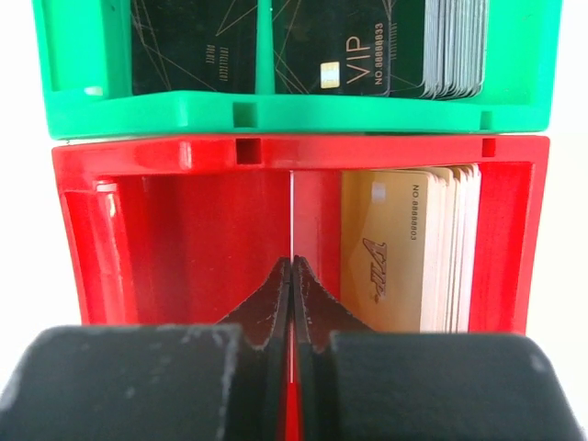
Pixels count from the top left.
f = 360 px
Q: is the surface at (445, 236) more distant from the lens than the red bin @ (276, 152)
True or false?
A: true
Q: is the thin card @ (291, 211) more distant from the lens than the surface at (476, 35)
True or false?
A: true
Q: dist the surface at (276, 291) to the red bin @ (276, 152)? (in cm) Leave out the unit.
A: 4.0
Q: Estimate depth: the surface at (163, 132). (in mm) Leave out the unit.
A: 94
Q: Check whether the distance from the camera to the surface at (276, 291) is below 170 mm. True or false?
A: true
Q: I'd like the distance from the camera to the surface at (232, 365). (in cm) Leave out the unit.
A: 3.4
